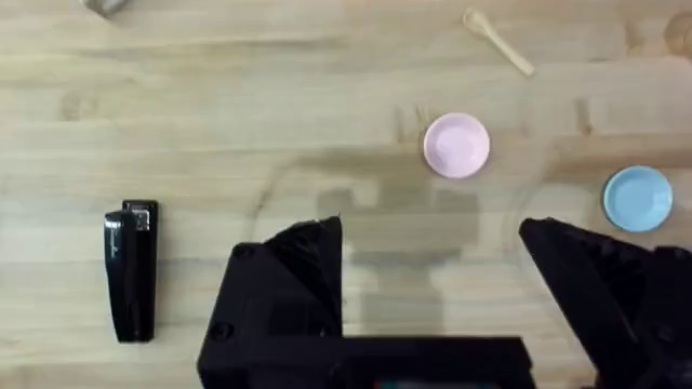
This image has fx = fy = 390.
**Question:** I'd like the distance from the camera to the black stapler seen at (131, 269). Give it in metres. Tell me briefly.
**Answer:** Close to 0.470 m.

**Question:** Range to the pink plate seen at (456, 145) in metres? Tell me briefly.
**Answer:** Close to 0.485 m.

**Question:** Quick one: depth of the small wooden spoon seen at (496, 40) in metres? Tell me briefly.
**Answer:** Close to 0.482 m.

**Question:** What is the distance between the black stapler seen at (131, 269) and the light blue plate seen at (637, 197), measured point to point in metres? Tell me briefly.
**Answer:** Close to 0.617 m.

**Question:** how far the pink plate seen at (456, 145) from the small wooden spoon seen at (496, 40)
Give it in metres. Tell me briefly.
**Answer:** Just about 0.137 m.

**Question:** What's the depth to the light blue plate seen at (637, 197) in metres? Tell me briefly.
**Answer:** That's 0.479 m.

